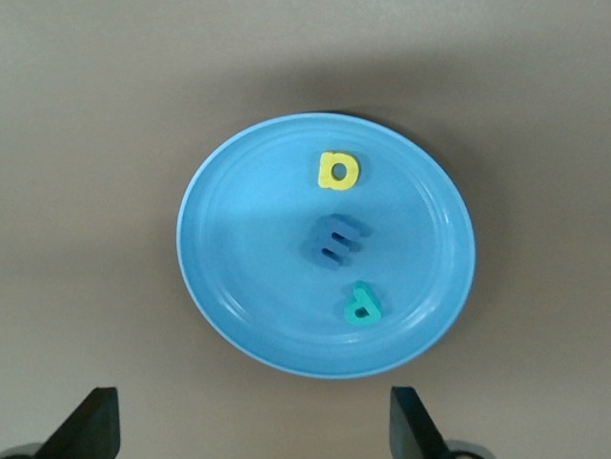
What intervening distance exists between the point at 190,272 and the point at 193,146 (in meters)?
0.09

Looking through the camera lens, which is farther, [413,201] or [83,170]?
[83,170]

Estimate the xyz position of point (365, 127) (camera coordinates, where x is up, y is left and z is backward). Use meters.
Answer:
(0.059, -0.035, -0.270)

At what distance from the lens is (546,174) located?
287 millimetres

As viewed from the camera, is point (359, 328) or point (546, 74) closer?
point (546, 74)

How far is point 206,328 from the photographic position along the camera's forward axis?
0.38 meters

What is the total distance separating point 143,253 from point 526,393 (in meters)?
0.31

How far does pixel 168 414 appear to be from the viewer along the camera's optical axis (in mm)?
424

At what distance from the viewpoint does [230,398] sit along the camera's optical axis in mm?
405

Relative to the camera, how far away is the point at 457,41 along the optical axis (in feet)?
0.86

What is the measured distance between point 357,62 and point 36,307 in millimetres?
336

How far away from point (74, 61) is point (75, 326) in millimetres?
225

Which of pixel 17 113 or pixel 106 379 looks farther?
pixel 106 379

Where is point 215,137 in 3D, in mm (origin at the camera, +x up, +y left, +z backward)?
(62, 60, -305)

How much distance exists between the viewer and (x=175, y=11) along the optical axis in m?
0.28

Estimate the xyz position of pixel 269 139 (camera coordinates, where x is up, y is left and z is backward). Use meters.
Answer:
(0.056, 0.023, -0.289)

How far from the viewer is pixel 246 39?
276 mm

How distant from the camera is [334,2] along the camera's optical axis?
262 mm

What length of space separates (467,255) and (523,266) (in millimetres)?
53

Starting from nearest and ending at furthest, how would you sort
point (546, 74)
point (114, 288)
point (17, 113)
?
1. point (546, 74)
2. point (17, 113)
3. point (114, 288)

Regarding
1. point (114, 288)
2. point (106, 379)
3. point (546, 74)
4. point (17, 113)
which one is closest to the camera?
point (546, 74)

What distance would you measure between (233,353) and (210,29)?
0.25 m

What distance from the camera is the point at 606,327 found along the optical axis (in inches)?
12.85
